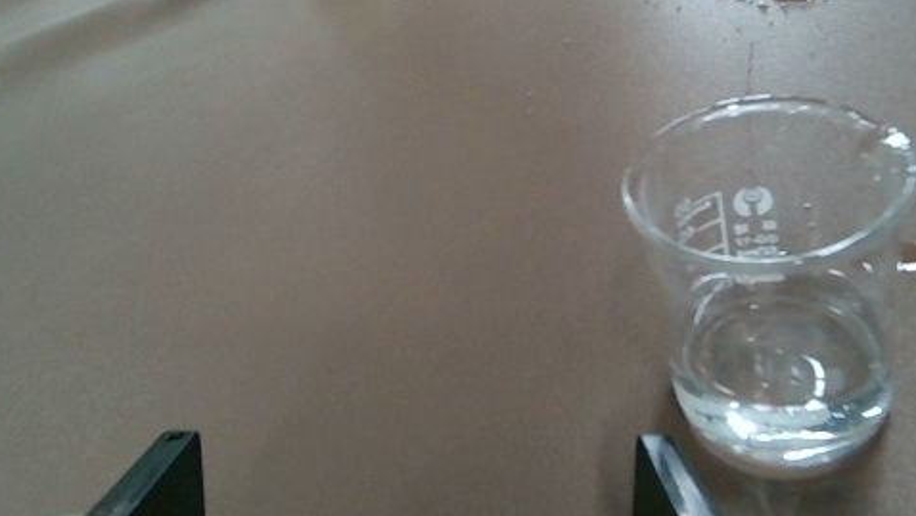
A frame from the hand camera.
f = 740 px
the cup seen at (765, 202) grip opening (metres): 0.054
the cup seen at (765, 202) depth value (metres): 0.210
